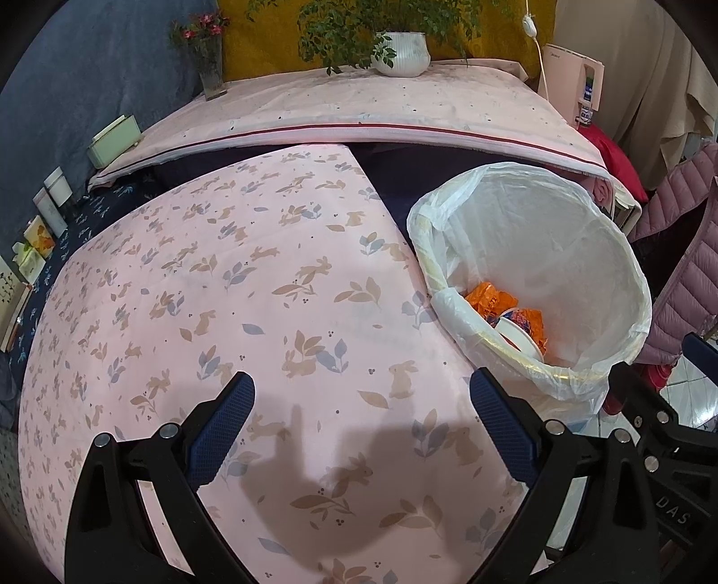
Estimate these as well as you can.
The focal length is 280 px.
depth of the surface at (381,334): 0.184 m.
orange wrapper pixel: (485,297)
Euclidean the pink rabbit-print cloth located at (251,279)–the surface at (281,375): 0.095 m.
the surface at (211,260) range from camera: 0.249 m.
